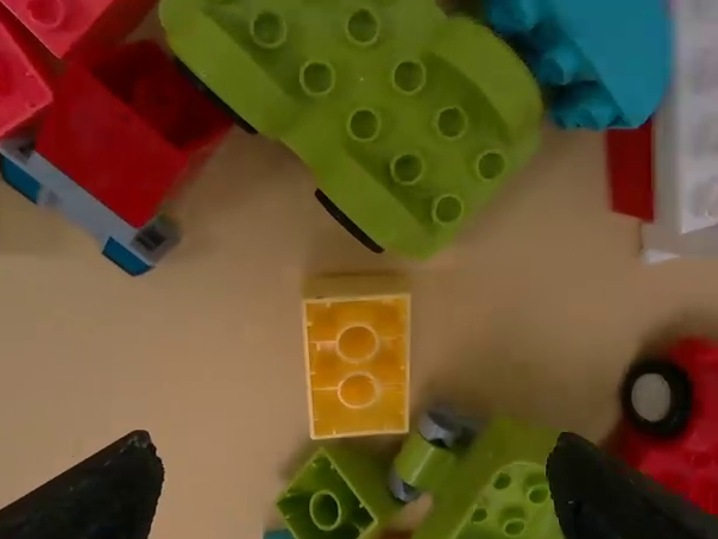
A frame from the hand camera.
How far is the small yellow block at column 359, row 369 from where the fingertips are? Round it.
0.05 m.
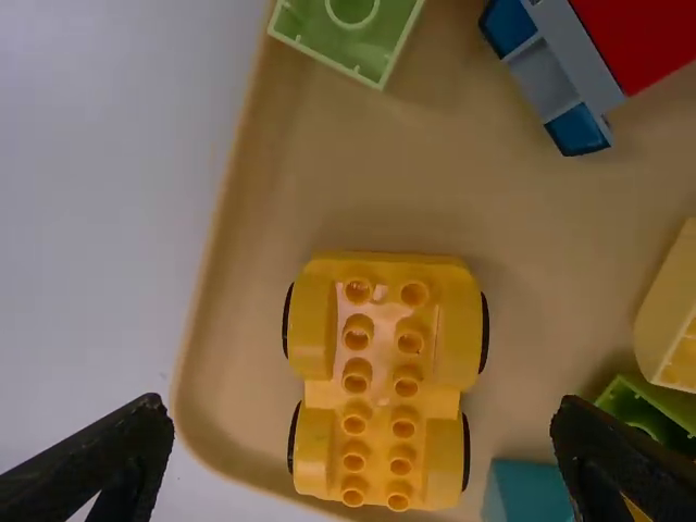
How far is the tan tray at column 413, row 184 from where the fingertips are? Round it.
0.08 m.
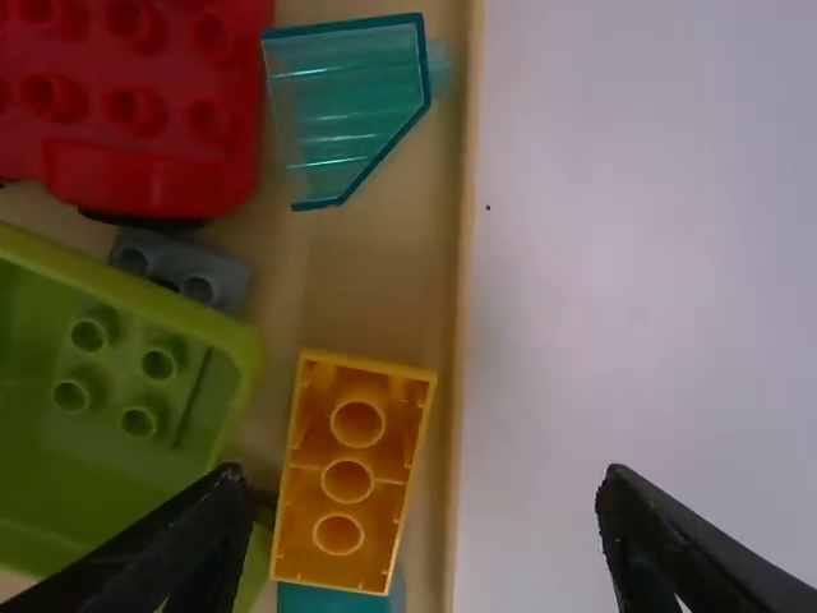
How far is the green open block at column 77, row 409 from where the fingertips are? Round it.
0.09 m.
